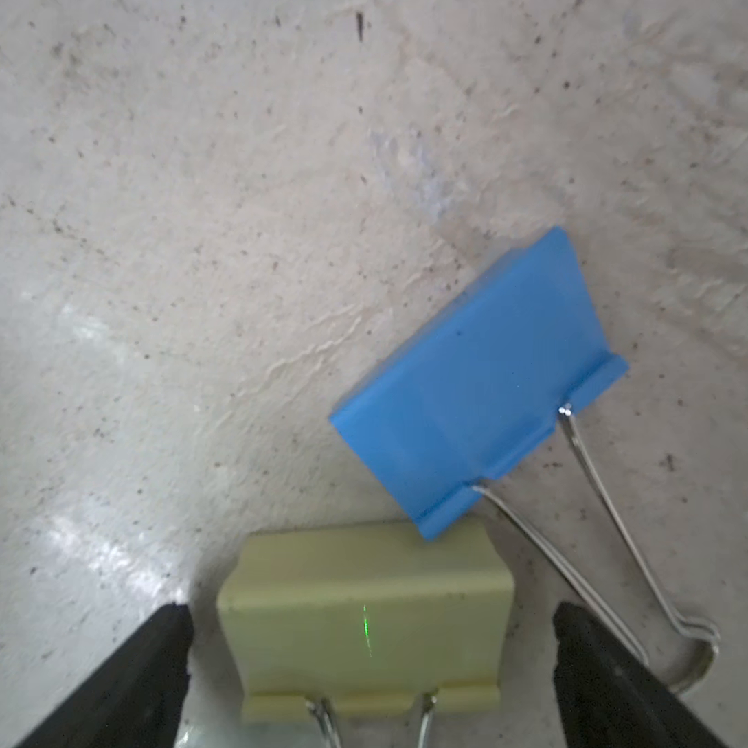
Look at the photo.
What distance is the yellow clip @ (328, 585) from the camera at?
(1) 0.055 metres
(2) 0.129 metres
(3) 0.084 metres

(3) 0.084 metres

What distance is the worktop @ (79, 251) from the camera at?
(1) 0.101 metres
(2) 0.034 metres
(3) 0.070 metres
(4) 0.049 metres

(1) 0.101 metres

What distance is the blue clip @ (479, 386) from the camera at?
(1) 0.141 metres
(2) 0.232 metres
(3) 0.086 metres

(3) 0.086 metres

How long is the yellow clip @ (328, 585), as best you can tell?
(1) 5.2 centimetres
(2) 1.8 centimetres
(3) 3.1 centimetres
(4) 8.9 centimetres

(1) 5.2 centimetres

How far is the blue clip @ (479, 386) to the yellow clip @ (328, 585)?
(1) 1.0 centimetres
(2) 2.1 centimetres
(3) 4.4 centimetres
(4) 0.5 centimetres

(3) 4.4 centimetres

